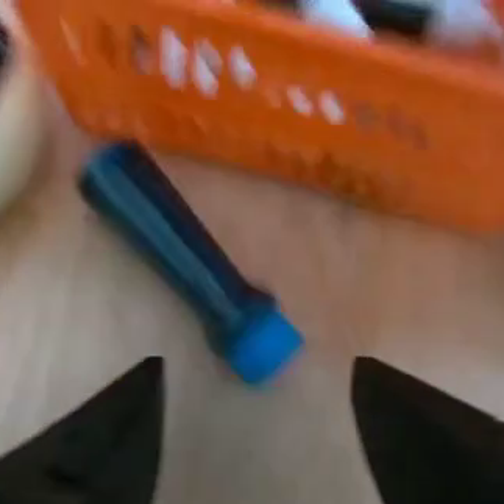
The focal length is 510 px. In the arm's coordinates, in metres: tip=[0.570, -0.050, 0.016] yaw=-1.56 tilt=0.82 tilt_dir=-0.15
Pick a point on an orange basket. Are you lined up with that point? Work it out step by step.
Orange basket: pixel (378, 108)
Spot straight below the gripper: (255, 375)
Error right in the image ~ 0.018 m
Error up in the image ~ 0.046 m
Image right, in the arm's axes = (cos(yaw), sin(yaw)) = (cos(-1.56), sin(-1.56)) = (0.011, -1.000)
Image up, in the arm's axes = (-sin(yaw), cos(yaw)) = (1.000, 0.011)
Move = error right * image right + error up * image up = 0.018 * (0.011, -1.000) + 0.046 * (1.000, 0.011) = (0.046, -0.017) m
Target = tip + move = (0.570, -0.050) + (0.046, -0.017) = (0.616, -0.067) m
Length of the move = sqrt(0.046**2 + (-0.017)**2) = 0.049 m
Lined up (within 0.02 m)? 0.049 >= 0.02, so no
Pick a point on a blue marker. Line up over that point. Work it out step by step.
Blue marker: pixel (192, 261)
Spot straight below the gripper: (255, 375)
Error right in the image ~ -0.015 m
Error up in the image ~ 0.022 m
Image right, in the arm's axes = (cos(yaw), sin(yaw)) = (cos(-1.56), sin(-1.56)) = (0.011, -1.000)
Image up, in the arm's axes = (-sin(yaw), cos(yaw)) = (1.000, 0.011)
Move = error right * image right + error up * image up = -0.015 * (0.011, -1.000) + 0.022 * (1.000, 0.011) = (0.022, 0.015) m
Target = tip + move = (0.570, -0.050) + (0.022, 0.015) = (0.592, -0.035) m
Length of the move = sqrt(0.022**2 + 0.015**2) = 0.027 m
Lined up before the move (within 0.02 m)? 0.027 >= 0.02, so no
